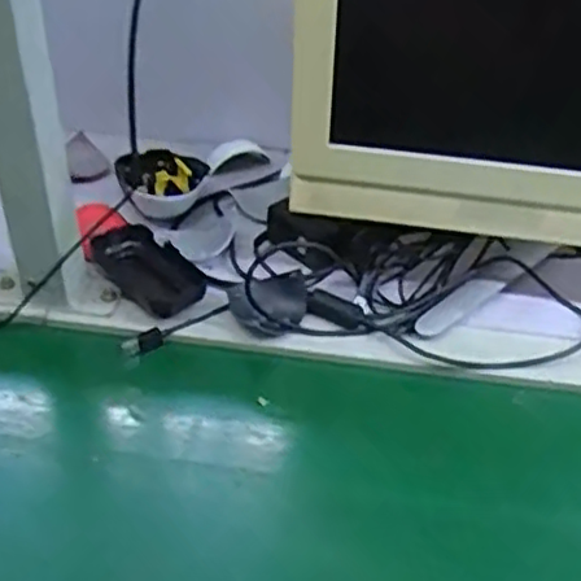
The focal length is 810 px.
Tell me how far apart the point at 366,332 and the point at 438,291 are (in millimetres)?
71

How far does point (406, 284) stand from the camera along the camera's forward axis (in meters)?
0.637

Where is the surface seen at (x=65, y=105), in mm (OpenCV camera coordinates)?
(-197, -162, 707)

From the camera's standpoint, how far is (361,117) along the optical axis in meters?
0.567

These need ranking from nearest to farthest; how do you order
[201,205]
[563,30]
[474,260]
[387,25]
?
[387,25] < [563,30] < [474,260] < [201,205]

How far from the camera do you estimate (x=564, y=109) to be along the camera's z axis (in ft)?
2.008

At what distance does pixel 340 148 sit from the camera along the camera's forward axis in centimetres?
57.9

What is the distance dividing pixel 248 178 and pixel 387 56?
0.812 feet

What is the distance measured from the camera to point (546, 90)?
1.963ft

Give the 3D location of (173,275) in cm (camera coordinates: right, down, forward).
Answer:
(-9.1, -1.2, 62.5)

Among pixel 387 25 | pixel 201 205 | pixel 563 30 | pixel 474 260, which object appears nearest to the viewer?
pixel 387 25

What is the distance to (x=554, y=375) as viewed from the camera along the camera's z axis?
1.914ft

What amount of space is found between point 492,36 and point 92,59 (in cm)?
33.7

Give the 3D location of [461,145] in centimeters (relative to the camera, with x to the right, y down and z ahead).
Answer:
(12.6, -10.7, 59.8)

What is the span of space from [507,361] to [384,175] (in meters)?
0.164

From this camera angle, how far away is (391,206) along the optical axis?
62.1cm

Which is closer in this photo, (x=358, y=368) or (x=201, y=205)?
(x=358, y=368)

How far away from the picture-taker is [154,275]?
642mm

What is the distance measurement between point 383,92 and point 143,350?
0.254 m

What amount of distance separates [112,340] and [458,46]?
32.6 centimetres

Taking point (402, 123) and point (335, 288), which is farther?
point (335, 288)

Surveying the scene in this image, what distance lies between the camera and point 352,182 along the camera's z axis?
599mm

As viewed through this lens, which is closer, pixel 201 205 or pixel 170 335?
pixel 170 335
